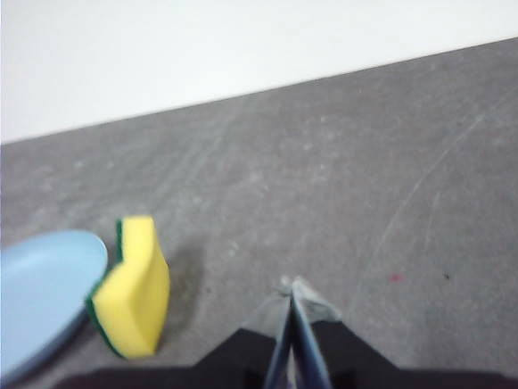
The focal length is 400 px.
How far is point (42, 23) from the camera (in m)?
0.750
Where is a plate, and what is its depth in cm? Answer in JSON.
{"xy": [40, 295], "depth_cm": 39.3}
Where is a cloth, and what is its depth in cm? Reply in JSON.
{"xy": [135, 289], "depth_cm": 28.5}
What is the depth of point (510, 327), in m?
0.254
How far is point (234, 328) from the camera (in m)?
0.307
